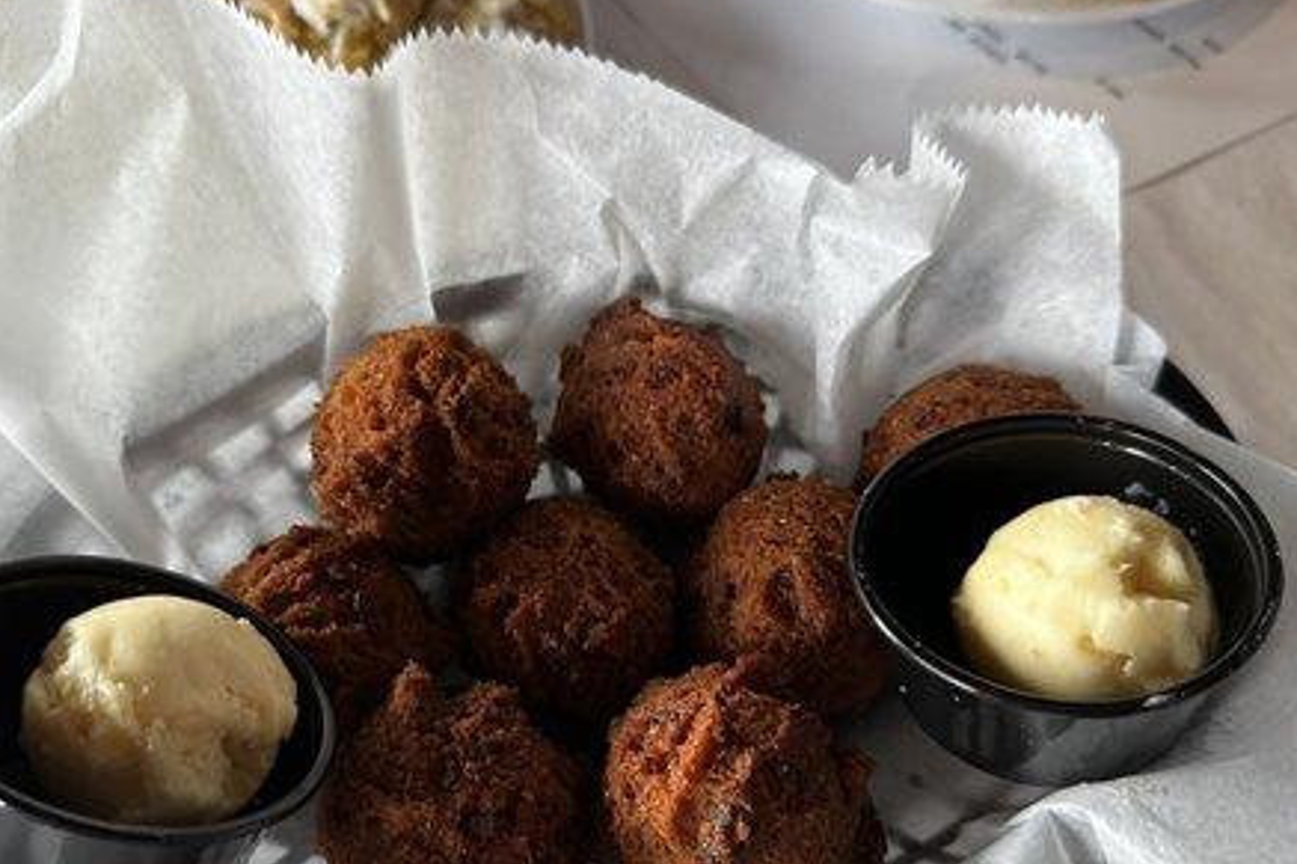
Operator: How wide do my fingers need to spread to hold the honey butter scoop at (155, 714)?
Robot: Roughly 43 mm
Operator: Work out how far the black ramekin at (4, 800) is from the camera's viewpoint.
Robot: Roughly 429 mm
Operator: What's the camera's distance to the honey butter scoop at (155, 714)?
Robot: Roughly 445 mm
